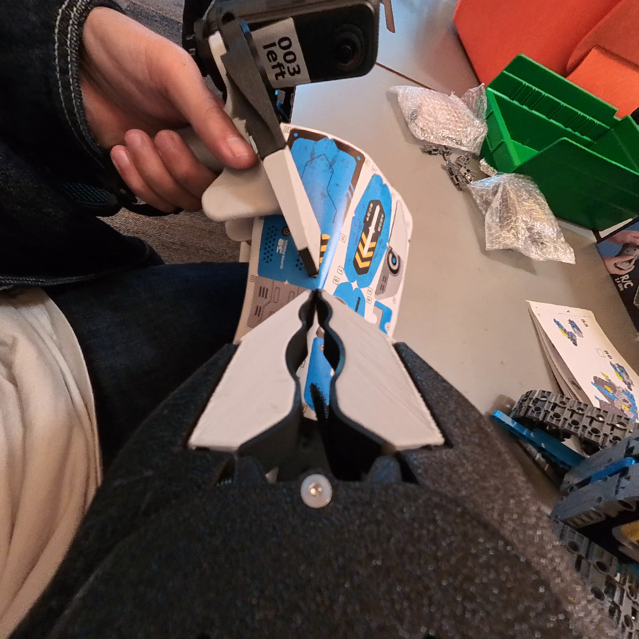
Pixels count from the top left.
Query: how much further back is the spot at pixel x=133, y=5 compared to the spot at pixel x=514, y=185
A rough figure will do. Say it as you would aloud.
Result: nine hundred ninety-six millimetres
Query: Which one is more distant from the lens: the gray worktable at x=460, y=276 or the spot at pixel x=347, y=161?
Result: the gray worktable at x=460, y=276
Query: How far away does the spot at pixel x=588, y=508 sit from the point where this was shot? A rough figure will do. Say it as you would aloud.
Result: one hundred seventy millimetres
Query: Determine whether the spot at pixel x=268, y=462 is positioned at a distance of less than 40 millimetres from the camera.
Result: no
